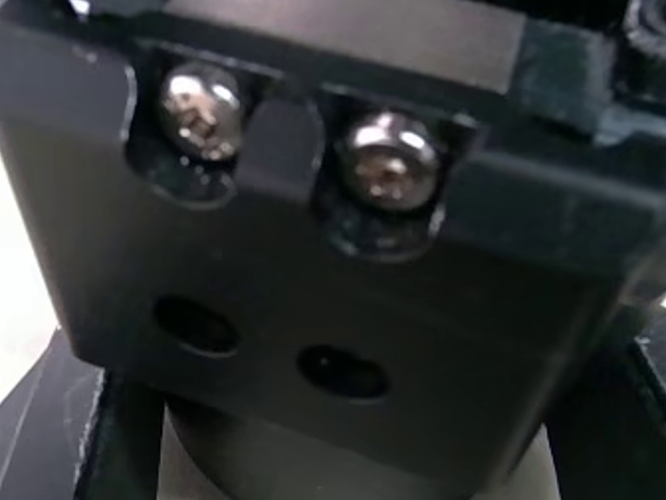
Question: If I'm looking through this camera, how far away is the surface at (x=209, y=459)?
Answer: About 7.9 cm.

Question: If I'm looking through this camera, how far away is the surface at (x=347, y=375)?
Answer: About 5.6 cm.

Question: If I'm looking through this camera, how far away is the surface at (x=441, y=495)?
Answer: About 8.1 cm.

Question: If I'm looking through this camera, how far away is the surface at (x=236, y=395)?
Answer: About 5.7 cm.

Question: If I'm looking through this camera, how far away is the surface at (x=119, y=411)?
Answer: About 6.9 cm.

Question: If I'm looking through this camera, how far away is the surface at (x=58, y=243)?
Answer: About 5.3 cm.

